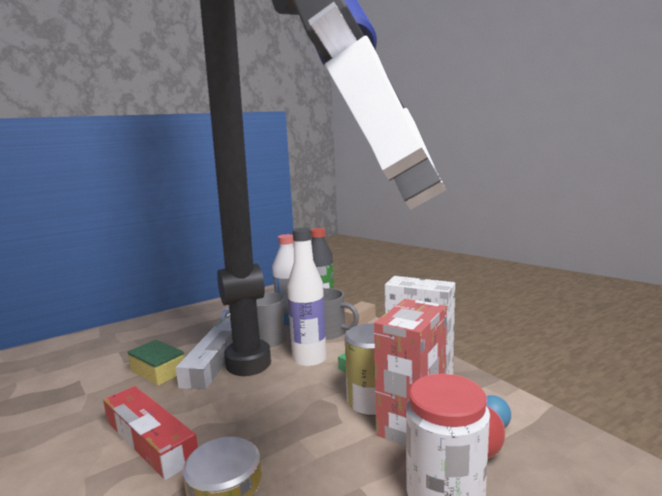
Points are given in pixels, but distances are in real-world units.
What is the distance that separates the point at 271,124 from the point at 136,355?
25.37 inches

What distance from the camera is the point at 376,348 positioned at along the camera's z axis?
1.860 ft

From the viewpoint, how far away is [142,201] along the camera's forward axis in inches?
40.32

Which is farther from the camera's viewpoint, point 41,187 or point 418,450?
point 41,187

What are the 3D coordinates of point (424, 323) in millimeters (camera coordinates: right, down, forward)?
(112, 90, 549)

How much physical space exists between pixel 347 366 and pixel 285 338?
0.27 m

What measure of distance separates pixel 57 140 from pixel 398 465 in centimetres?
86.2

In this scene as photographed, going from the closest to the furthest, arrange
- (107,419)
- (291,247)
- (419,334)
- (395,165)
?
(395,165)
(419,334)
(107,419)
(291,247)

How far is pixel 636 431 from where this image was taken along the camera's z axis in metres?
1.79

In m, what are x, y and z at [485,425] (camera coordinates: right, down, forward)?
(0.149, 0.172, 0.448)

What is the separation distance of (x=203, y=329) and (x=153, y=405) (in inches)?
12.98

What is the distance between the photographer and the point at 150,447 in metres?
0.55

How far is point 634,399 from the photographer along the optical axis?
1987mm

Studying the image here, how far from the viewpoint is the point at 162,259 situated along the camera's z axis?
3.517 ft

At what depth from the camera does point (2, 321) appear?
3.030ft

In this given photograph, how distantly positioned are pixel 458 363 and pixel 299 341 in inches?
10.61

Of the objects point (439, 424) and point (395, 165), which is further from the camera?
point (439, 424)

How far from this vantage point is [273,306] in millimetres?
831

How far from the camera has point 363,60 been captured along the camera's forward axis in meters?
0.27

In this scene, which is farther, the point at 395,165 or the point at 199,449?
the point at 199,449

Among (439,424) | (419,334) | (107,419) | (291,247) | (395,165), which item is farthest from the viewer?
(291,247)

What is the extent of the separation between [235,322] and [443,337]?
33.9cm

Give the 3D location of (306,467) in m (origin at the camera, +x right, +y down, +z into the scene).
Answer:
(-0.029, 0.262, 0.552)
